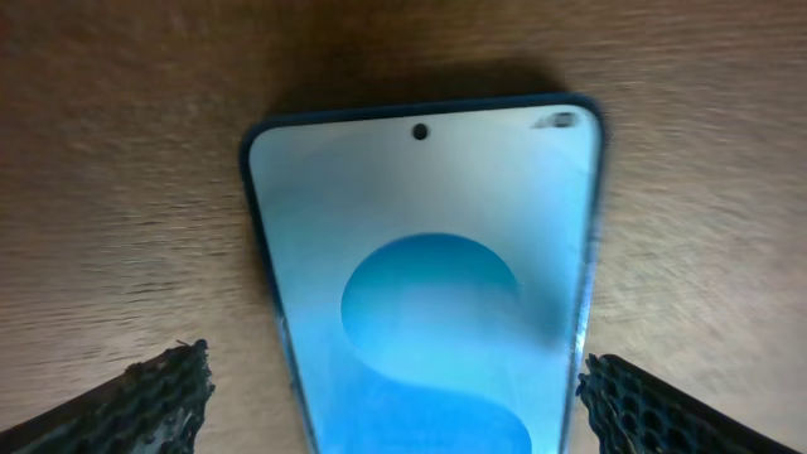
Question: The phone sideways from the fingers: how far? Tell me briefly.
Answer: About 0.5 centimetres to the right, I think.

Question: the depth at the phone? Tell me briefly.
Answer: Close to 8.9 centimetres.

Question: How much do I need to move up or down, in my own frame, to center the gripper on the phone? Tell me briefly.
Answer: Should be 3.8 centimetres up.

